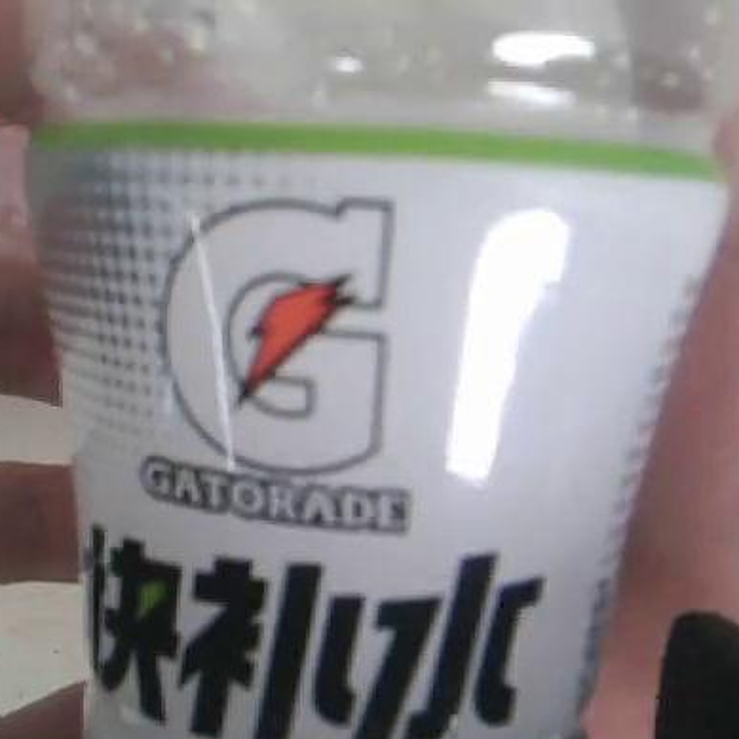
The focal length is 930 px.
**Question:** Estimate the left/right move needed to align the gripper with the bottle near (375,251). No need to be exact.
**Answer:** 6 mm right

